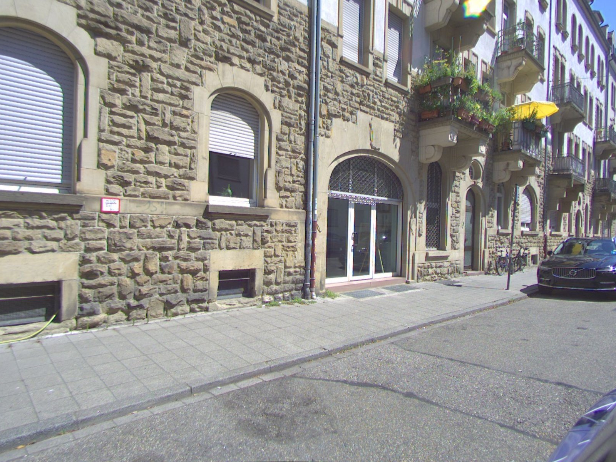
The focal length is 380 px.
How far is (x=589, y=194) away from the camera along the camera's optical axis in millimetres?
26410

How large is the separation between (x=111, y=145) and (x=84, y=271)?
175cm

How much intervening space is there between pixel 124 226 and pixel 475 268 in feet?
42.7

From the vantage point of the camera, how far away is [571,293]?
11.0 m

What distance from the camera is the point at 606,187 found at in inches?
1097

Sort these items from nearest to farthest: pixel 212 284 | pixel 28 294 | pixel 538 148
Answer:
pixel 28 294, pixel 212 284, pixel 538 148

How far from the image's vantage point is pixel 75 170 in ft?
16.7

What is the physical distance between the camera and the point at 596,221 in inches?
1103

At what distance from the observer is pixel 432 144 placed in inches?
435

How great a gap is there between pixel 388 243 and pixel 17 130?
9689 mm

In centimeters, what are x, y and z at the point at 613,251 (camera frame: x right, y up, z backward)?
(842, -56, -1104)

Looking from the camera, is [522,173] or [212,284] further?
[522,173]

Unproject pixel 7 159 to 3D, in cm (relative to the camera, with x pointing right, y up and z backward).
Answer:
(-381, 87, -463)

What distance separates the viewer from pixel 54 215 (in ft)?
15.7

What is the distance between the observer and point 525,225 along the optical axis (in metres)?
18.6

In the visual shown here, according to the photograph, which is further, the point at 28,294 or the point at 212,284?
the point at 212,284

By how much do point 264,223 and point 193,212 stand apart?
1.49m

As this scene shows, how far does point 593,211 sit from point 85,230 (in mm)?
31815

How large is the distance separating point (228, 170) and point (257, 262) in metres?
3.78

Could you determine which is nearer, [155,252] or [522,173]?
[155,252]

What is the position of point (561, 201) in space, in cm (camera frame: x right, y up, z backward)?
(1432, 158, -2241)

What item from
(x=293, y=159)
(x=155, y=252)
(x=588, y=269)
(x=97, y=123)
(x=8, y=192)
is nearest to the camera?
(x=8, y=192)

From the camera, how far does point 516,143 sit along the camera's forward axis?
48.2 ft
